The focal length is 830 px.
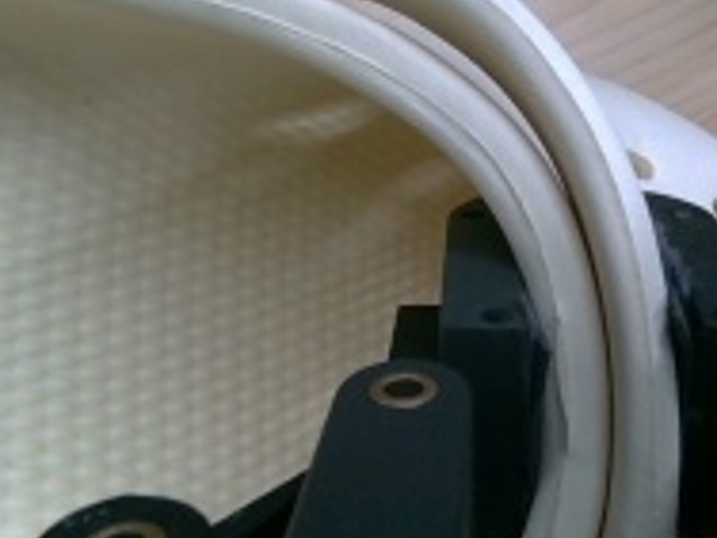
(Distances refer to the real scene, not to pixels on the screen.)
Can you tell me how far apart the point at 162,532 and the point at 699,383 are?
49 mm

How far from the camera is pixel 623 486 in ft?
0.262

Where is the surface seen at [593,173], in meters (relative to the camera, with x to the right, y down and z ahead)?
(0.024, -0.010, 0.083)

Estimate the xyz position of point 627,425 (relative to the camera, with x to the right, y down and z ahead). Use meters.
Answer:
(0.027, 0.016, 0.080)

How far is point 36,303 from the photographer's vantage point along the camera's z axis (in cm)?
13.8

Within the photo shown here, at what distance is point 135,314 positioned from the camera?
0.142 m

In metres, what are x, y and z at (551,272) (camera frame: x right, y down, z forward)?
(0.020, 0.000, 0.084)

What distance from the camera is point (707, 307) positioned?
3.03 inches

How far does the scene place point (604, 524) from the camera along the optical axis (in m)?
0.082

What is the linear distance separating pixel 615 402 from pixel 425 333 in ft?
0.072

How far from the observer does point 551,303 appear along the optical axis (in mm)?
84

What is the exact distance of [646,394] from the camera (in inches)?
3.11

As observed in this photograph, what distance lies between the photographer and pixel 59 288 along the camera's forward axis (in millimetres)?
139

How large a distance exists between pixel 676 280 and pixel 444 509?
4.0 centimetres

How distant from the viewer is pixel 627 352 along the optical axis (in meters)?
0.081
